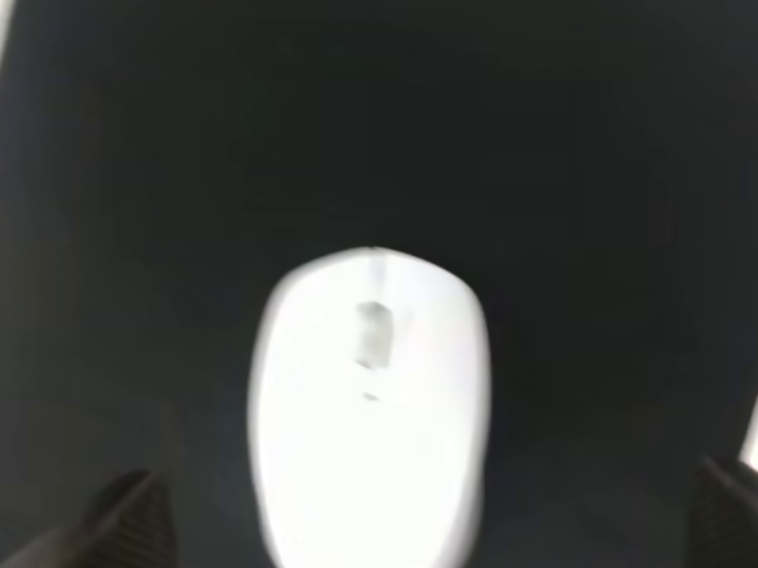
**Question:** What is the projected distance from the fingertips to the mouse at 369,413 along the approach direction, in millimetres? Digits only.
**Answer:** 89

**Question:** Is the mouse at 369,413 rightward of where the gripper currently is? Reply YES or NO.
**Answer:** NO

